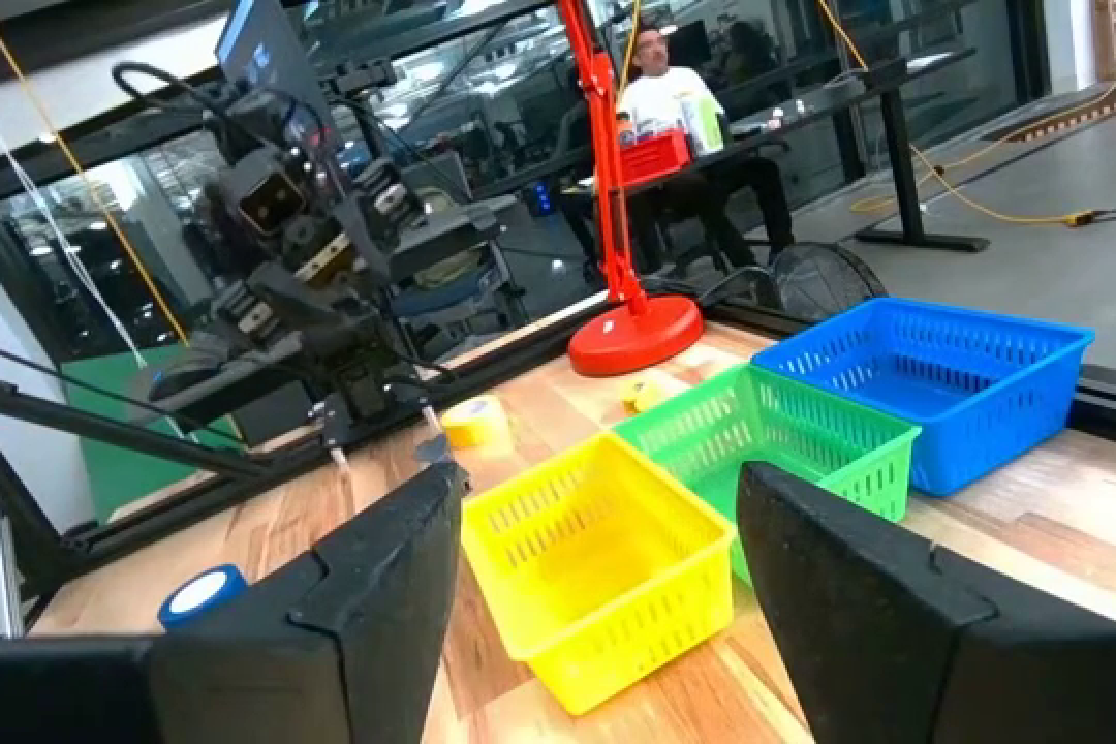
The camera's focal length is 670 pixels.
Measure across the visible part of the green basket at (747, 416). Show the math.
Physical size ≈ 15.9 cm
Opposite edges: (651, 409), (903, 502)
Size in the image = √((903 − 651)² + (502 − 409)²) = 269 px
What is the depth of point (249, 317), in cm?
52.9
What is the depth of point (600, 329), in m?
0.75
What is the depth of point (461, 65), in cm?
323.7
